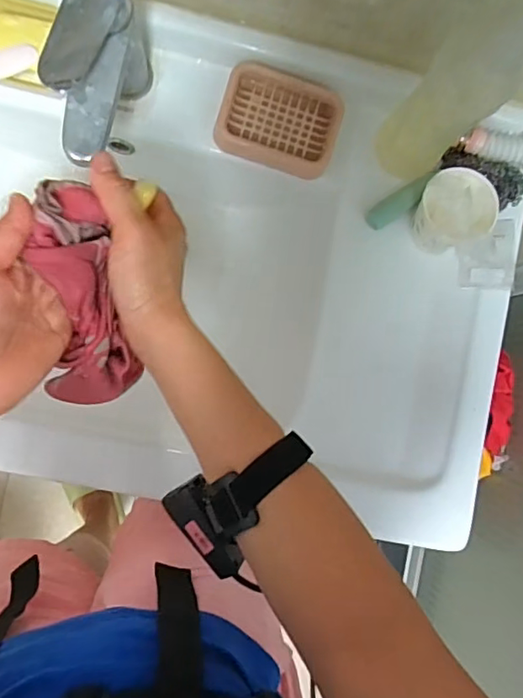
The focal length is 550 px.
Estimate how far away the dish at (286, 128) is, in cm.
57.1
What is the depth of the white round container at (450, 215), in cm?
54.5
